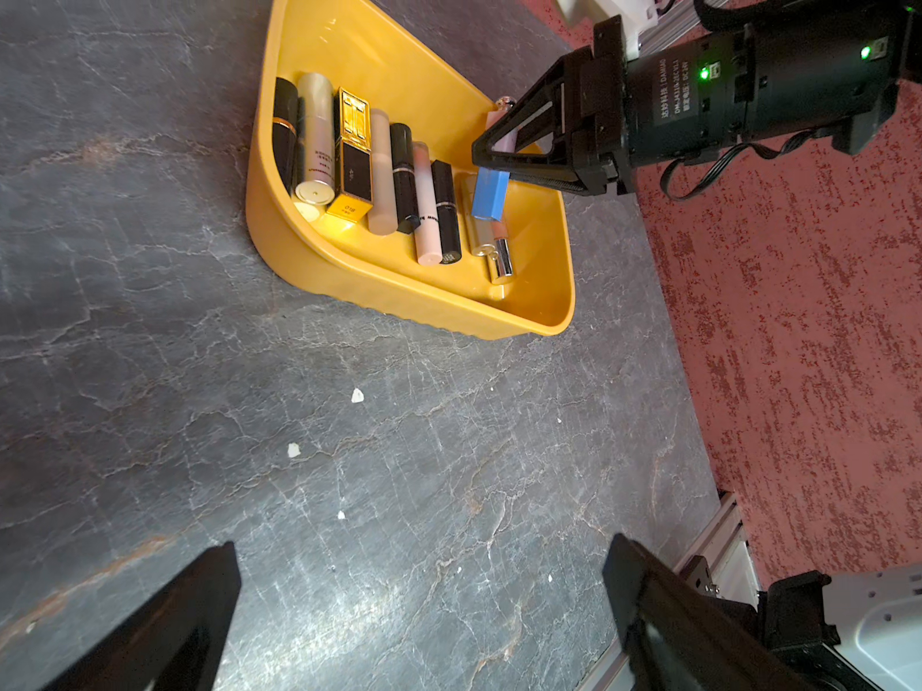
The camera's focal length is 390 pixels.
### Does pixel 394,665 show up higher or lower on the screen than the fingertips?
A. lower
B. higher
A

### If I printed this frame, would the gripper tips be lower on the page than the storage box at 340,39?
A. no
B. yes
B

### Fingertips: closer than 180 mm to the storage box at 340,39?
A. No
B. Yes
A

